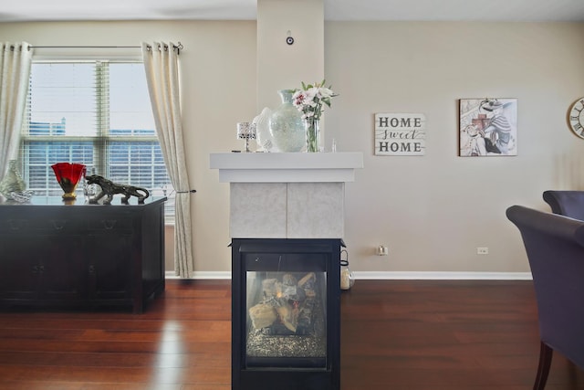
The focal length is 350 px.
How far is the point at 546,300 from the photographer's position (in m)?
1.64

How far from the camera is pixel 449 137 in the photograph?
3826mm

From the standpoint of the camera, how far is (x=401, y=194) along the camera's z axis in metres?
3.85

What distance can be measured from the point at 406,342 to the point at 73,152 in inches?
149

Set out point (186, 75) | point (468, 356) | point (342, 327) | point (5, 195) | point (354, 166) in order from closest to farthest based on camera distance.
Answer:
1. point (354, 166)
2. point (468, 356)
3. point (342, 327)
4. point (5, 195)
5. point (186, 75)

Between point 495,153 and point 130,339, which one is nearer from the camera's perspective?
point 130,339

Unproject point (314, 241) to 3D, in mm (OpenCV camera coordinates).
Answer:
(100, 208, 1575)

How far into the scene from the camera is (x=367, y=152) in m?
3.83

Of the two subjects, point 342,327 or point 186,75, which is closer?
point 342,327

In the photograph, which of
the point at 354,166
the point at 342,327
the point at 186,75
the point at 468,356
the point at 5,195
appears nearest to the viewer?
the point at 354,166

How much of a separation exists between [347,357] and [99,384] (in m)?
1.43

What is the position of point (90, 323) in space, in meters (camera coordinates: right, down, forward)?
(-1.56, 1.00, 2.73)

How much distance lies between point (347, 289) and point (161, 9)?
3.35m

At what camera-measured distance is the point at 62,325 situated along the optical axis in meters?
2.70

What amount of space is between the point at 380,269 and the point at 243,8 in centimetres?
306

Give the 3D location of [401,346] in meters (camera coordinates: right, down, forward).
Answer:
(0.74, 1.01, 2.36)

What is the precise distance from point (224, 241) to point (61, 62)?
8.59 ft

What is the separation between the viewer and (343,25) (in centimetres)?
380

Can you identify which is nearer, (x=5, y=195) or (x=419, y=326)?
(x=419, y=326)

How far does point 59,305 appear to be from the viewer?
295 cm

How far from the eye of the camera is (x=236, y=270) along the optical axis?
158cm

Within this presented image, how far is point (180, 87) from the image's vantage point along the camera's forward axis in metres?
3.78

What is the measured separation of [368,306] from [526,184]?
2313 mm
